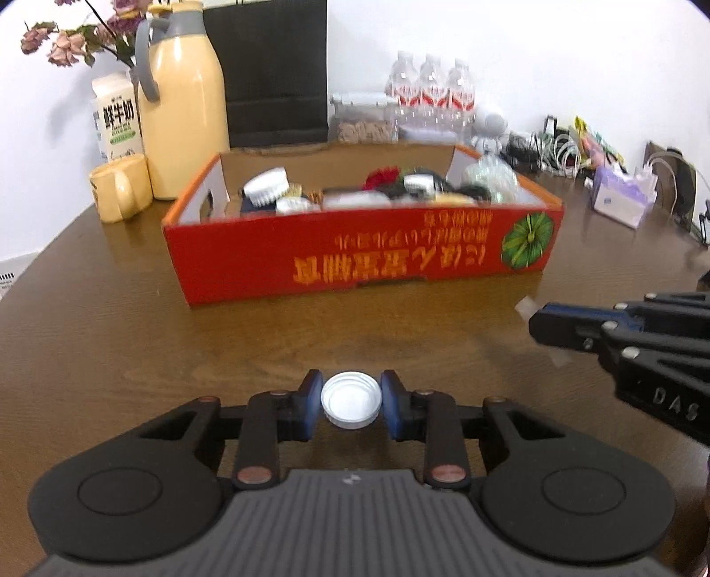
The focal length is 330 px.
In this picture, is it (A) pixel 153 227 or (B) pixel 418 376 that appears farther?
(A) pixel 153 227

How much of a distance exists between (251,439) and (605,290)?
13.60 inches

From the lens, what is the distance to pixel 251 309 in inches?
9.25

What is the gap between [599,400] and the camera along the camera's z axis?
167 mm

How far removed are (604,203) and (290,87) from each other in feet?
1.93

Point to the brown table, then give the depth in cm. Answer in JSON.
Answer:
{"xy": [111, 311], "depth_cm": 23.0}

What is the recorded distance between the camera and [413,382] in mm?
188

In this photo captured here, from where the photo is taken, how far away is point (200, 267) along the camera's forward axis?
21.4 centimetres

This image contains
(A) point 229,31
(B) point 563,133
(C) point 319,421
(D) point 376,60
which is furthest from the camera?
(B) point 563,133

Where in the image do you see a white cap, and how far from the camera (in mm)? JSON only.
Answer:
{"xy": [350, 405], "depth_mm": 133}

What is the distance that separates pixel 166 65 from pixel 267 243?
0.36m

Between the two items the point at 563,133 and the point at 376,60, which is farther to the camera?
the point at 563,133

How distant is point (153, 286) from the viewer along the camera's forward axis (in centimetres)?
25.8

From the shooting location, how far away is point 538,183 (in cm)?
55.4

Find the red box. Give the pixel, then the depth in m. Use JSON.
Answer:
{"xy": [355, 262], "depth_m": 0.238}

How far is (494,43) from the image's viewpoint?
538mm

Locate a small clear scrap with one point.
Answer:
(527,305)

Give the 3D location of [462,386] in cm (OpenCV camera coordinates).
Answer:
(6.5, 5.3, 18.5)

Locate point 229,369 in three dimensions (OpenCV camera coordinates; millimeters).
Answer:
(-76, 44, 191)

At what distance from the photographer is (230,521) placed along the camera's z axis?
0.04 m

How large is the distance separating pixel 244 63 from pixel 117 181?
30.2 centimetres
